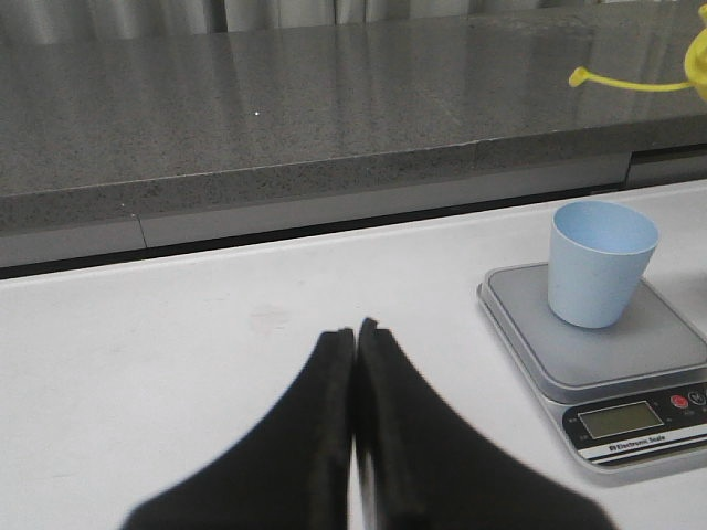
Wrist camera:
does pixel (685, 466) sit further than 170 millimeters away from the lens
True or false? True
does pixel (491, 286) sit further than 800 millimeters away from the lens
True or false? False
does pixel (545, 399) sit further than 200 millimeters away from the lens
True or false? True
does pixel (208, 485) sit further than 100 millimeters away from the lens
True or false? False
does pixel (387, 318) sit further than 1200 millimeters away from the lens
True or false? False
